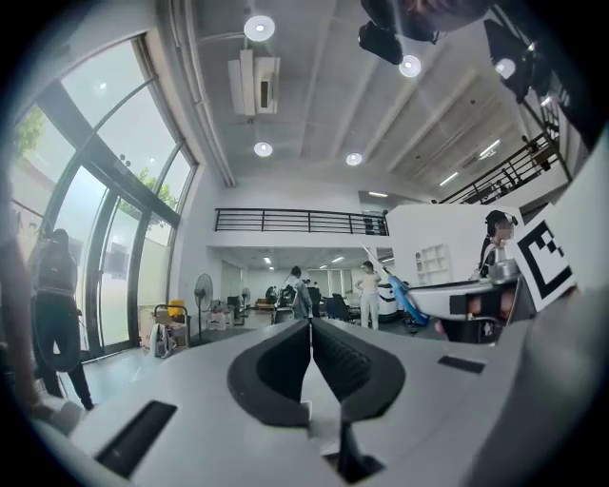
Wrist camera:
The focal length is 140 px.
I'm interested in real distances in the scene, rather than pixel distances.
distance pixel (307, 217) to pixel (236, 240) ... 7.6 feet.
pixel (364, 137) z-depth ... 14.3 feet.
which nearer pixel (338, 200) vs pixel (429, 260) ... Pixel (429, 260).
